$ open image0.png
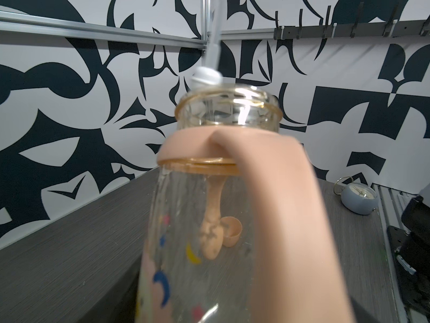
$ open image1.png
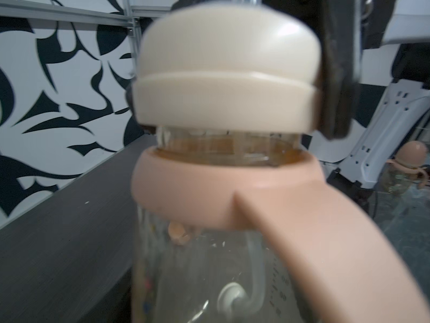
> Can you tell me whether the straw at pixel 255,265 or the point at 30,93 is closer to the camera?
the straw at pixel 255,265
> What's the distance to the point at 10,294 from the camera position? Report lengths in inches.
13.3 in
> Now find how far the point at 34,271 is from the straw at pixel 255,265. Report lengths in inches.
19.8 in
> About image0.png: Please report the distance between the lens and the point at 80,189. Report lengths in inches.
21.2 in
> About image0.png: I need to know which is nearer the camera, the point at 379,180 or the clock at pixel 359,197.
the clock at pixel 359,197
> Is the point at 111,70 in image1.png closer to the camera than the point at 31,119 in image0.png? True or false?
false
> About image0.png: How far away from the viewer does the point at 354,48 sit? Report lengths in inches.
20.6 in
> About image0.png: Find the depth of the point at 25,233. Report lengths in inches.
18.3 in
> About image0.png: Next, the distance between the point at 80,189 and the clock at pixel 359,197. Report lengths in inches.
31.1 in
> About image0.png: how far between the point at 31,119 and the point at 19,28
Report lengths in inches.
6.6 in
